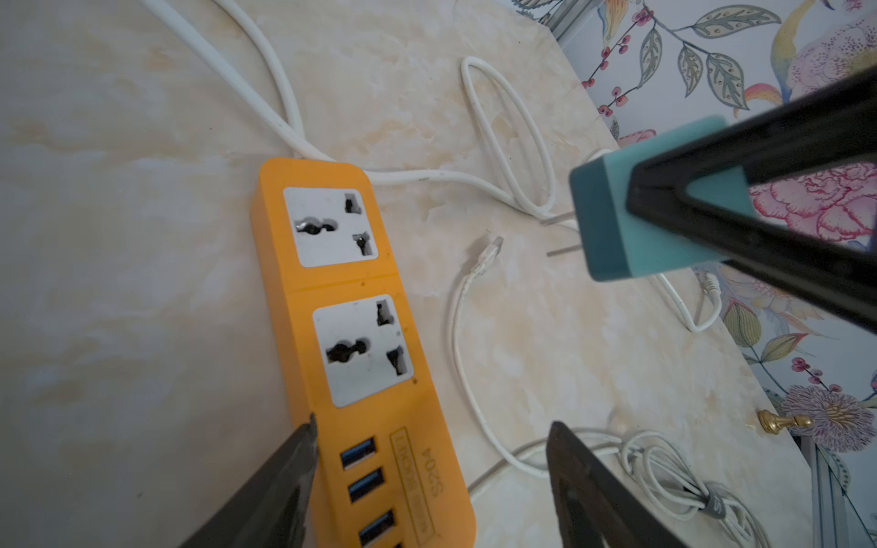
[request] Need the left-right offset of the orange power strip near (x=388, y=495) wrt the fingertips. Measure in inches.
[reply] 0.6 to the left
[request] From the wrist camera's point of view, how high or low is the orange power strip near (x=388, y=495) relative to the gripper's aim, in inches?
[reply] 0.7 down
